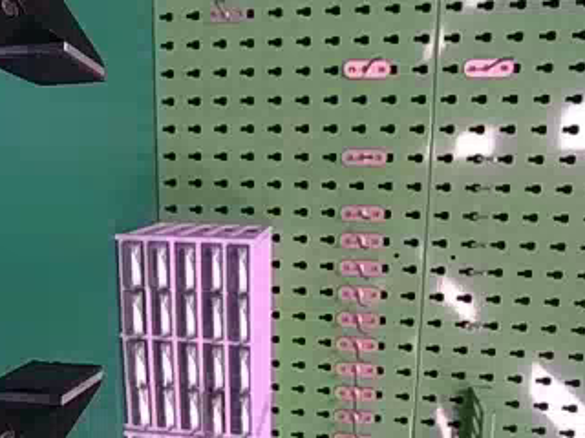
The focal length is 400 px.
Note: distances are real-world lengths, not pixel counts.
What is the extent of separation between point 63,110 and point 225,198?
0.309 m

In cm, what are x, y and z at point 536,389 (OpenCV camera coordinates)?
(44.2, 30.9, 70.9)

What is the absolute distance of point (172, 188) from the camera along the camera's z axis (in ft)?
2.417

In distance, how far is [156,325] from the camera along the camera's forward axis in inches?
24.23

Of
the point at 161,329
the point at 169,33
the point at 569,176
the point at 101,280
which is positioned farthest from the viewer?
the point at 169,33

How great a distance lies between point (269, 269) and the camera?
0.706 metres

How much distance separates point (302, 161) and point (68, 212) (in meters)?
0.391

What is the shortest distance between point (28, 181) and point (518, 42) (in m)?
0.735

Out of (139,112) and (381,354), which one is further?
(381,354)

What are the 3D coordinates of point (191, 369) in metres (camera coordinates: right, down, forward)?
(-0.158, 0.235, 0.610)

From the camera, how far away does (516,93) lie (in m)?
0.651

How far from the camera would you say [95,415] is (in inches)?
22.37

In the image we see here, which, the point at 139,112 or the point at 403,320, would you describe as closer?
the point at 139,112

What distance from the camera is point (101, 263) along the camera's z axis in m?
0.570

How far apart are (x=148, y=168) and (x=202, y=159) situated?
0.095 m

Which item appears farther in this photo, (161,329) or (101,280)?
(161,329)

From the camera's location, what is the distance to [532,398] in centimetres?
71.1

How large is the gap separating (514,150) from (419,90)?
0.620ft

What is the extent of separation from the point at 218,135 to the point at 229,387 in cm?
42.9

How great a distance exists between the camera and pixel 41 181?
45.1cm

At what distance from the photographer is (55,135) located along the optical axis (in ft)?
1.551

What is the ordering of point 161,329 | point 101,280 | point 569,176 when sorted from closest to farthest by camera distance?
point 101,280
point 161,329
point 569,176

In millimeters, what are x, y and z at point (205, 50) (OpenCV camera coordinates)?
(-154, -301, 700)
